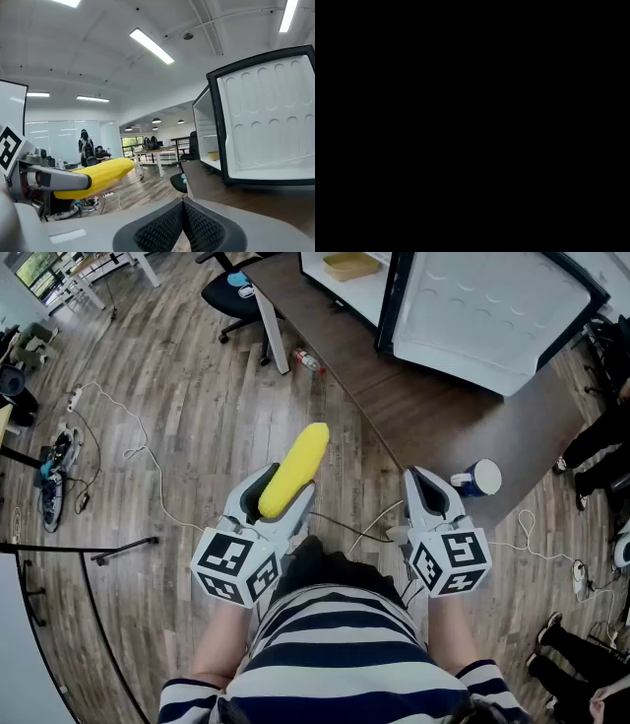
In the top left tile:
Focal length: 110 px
- How do pixel 87,117 and pixel 188,60 compare, which is closer to the camera?
= pixel 188,60
- Is the separation between pixel 217,49 and the camera under 5 metres? Reply YES or NO.
= YES.
- How far away does pixel 157,65 sit from the point where this was shot, in meters? Just the number.
= 3.76
- Pixel 246,194 and pixel 191,120: which one is nearer to the camera?
= pixel 246,194
- I'd like the distance from the camera to pixel 87,126. [meters] Just the number.
= 5.08
